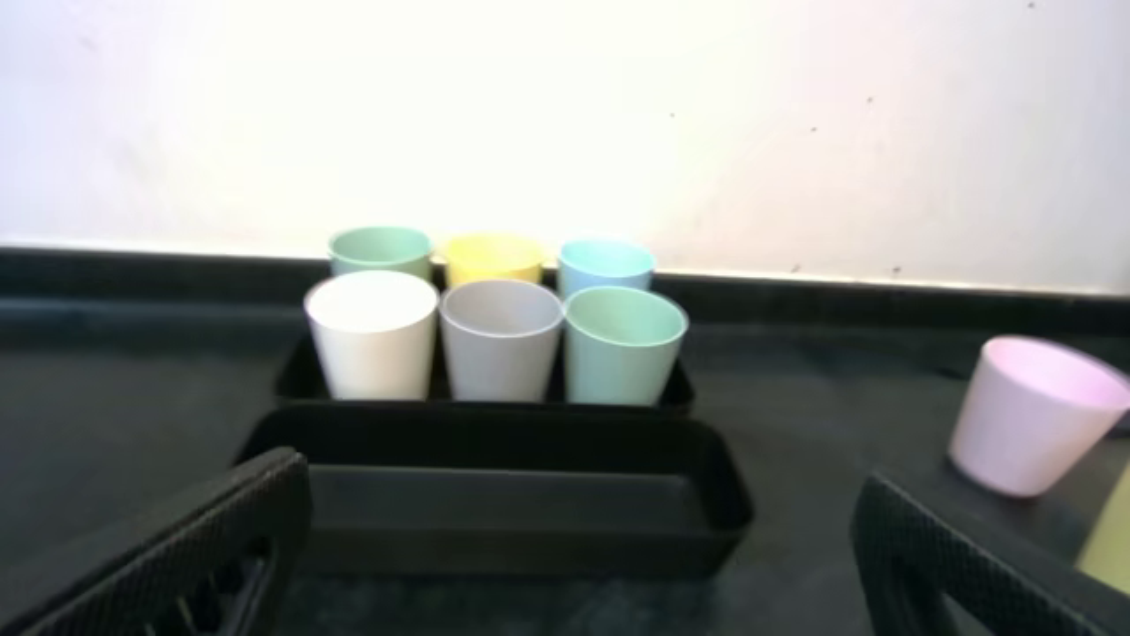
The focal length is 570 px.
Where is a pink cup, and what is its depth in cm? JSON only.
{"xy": [1035, 410], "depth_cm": 34.1}
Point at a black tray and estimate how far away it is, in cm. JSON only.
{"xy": [297, 373], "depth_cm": 36.4}
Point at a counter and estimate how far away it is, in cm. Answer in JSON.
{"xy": [122, 424], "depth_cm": 36.9}
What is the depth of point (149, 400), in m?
0.393
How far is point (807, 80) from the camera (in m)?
0.454
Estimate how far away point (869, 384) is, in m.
0.488
